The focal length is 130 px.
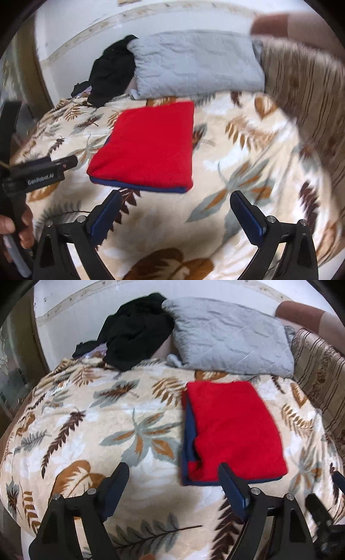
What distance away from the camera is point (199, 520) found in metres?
0.146

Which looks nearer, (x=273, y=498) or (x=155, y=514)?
(x=273, y=498)

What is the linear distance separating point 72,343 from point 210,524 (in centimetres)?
127.0

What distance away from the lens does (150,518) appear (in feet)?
0.487

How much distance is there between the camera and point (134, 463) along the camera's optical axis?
217 mm

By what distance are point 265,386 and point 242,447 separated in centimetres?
33.9

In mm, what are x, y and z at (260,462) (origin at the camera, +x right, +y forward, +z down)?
(139, 170, 65)

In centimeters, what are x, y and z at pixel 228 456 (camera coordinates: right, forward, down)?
(8.1, 17.6, 5.2)

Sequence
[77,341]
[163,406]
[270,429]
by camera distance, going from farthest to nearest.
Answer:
[77,341] → [163,406] → [270,429]

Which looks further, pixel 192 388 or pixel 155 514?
pixel 192 388

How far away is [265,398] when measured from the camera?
345mm

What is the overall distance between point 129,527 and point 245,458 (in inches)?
7.83

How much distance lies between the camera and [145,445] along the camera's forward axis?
244 millimetres

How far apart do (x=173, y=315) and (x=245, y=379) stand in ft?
1.200

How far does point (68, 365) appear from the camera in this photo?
20.33 inches

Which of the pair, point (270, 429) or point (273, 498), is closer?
point (273, 498)

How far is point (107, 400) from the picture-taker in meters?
0.335

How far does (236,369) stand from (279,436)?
30.4 centimetres

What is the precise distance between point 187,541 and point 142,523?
0.067 meters

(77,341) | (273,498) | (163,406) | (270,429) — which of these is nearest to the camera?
(273,498)

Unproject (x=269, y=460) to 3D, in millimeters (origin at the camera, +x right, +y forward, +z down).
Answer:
(162, 171, 64)

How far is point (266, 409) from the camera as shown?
0.237m

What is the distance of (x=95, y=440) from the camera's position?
24.1 centimetres
